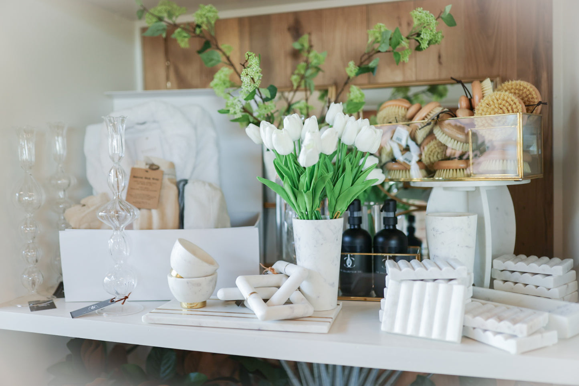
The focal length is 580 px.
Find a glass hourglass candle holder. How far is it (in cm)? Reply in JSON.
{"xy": [118, 222], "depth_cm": 109.5}
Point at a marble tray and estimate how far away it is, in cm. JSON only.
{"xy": [238, 318], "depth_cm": 99.0}
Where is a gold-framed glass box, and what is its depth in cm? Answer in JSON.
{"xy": [479, 147], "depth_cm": 106.9}
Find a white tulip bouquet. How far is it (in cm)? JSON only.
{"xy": [321, 160], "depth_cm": 103.7}
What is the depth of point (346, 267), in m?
1.136
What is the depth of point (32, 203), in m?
1.164
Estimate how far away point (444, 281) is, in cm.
95.5
